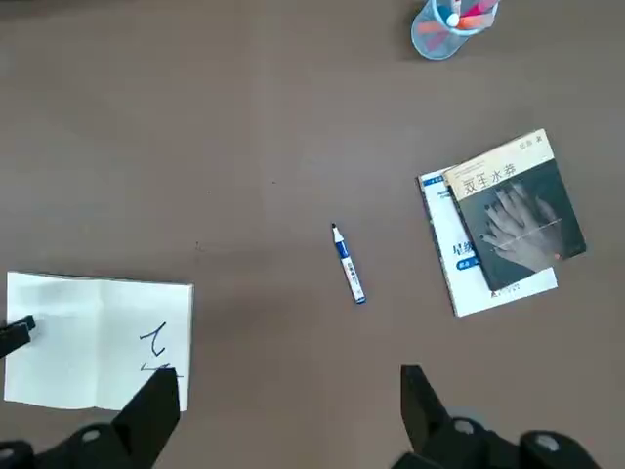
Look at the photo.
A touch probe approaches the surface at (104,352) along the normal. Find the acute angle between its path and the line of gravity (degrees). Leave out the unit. 1
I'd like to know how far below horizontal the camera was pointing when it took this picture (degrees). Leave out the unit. 86
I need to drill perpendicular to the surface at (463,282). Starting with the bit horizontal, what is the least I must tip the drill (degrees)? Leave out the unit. 89
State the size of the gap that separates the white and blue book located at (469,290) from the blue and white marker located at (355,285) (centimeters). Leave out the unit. 13
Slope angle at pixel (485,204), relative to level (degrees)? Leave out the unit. 4
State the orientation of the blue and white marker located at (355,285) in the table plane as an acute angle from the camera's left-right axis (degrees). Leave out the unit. 71
